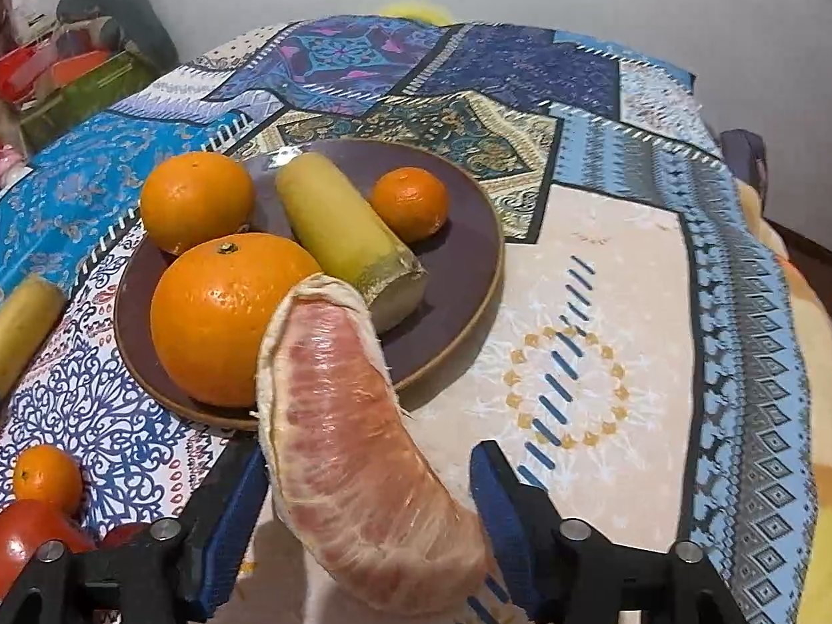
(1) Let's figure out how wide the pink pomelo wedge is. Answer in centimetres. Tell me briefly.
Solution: Roughly 3.9 centimetres.
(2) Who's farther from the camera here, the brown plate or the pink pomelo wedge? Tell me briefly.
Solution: Probably the brown plate.
